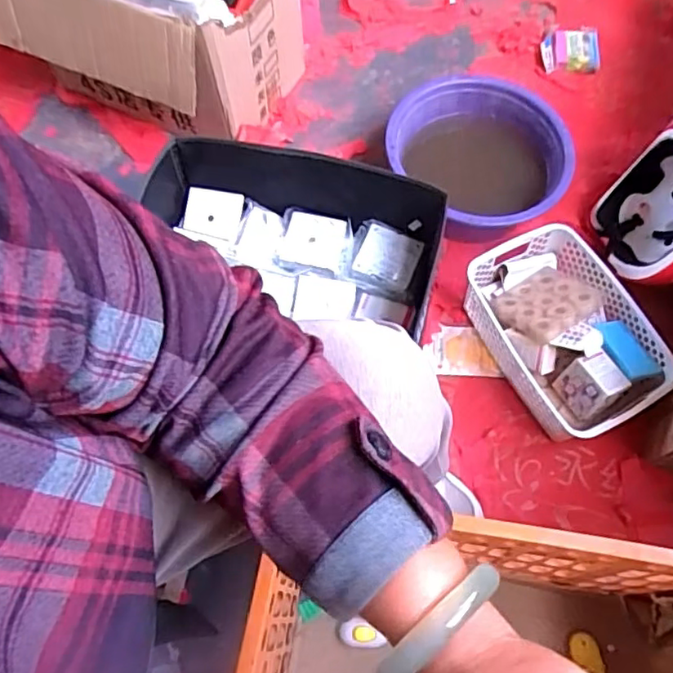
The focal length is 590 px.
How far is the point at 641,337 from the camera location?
2.692 ft

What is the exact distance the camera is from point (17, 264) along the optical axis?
0.21 meters

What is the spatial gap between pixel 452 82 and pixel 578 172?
0.888ft

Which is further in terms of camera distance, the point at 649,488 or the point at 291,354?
the point at 649,488

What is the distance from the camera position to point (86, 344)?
0.24m

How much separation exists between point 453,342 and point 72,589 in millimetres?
712

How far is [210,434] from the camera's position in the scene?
29.9 centimetres

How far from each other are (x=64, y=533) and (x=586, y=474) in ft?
2.42

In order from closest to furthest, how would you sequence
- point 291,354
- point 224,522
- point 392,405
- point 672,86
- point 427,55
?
point 291,354, point 392,405, point 224,522, point 672,86, point 427,55

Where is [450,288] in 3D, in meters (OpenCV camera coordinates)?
(0.179, -0.074, 0.921)

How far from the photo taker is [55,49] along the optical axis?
95.7cm

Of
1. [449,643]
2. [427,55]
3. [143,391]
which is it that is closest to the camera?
[449,643]

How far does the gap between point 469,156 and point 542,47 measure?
323 millimetres

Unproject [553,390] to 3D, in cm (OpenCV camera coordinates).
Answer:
(31.1, 7.8, 82.5)

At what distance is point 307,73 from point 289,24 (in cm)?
13.9

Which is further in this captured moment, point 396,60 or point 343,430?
point 396,60

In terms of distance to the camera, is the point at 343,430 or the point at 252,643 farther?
the point at 252,643

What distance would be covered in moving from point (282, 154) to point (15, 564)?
2.311 feet

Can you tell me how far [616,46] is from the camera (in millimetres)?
1207

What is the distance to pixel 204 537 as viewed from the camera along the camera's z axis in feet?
1.38

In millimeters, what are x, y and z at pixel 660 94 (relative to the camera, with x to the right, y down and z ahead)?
(594, -442, 1079)

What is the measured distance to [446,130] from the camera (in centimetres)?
105.1

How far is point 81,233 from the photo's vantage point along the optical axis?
232 mm
